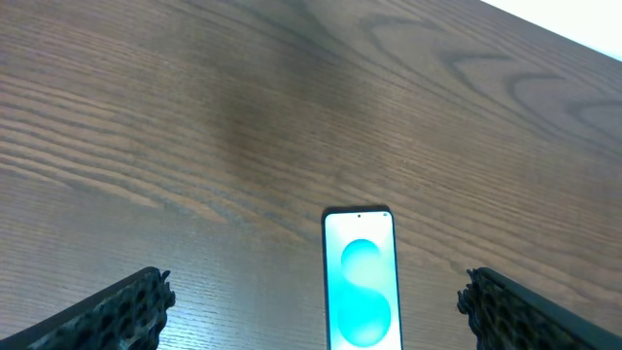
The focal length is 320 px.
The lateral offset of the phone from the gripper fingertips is 0.048 m right.
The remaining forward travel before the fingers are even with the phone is 0.157 m.
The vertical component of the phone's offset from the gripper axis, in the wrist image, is 0.162 m down.
